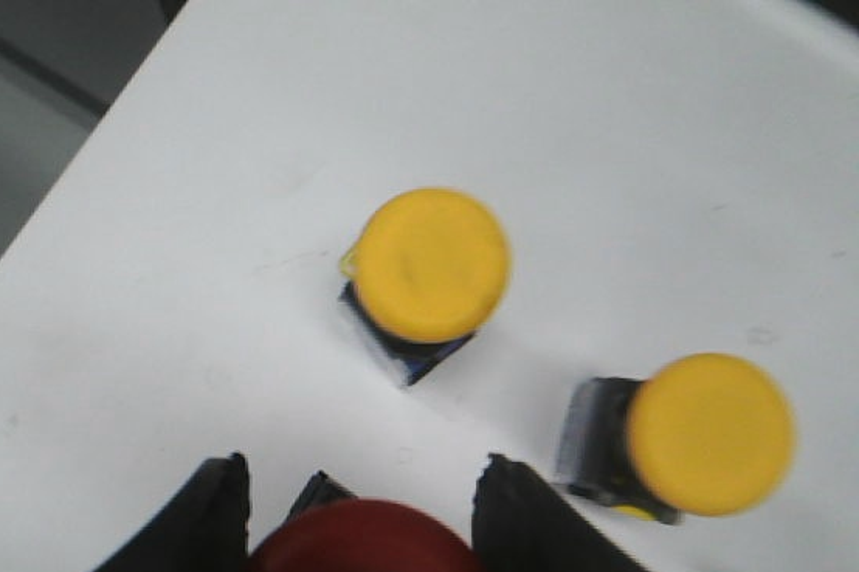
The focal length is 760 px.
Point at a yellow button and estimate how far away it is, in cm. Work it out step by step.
Location: (709, 425)
Endpoints: (627, 434), (793, 434)
Size in the image = 793 - 627 = 166 px
Physical size ~ 3.7 cm
Distance from the camera = focal length * physical size / size in the image = 760 * 3.7 / 166 = 16.9 cm
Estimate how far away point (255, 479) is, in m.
0.242
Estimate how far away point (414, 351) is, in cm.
21.6
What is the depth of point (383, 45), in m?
0.272
